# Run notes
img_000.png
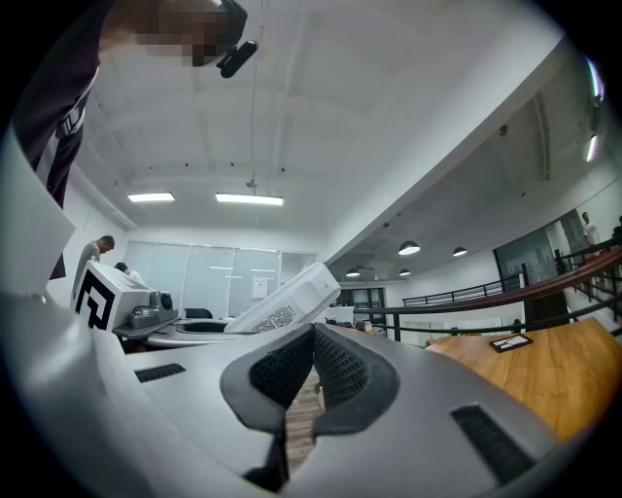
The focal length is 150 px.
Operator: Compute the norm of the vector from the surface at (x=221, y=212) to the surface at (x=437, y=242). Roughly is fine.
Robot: 28ft
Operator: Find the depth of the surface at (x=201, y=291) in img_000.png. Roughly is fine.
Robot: 10ft
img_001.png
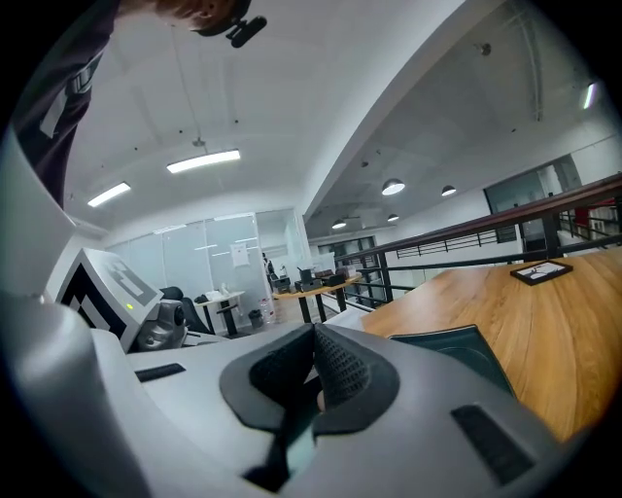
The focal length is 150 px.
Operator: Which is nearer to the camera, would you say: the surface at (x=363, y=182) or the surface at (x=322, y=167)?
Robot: The surface at (x=322, y=167)
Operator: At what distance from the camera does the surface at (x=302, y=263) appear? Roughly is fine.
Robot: 6ft
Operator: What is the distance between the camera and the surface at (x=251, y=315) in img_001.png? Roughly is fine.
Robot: 9ft
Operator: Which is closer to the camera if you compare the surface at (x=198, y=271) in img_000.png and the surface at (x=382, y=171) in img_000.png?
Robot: The surface at (x=382, y=171) in img_000.png
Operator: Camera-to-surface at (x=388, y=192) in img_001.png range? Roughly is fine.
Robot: 10ft
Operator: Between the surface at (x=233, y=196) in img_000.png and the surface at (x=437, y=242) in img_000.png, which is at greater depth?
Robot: The surface at (x=437, y=242) in img_000.png
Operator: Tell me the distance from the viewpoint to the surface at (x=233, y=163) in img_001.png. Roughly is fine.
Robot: 10ft
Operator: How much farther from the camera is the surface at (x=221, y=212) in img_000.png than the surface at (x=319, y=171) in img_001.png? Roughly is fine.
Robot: 5ft
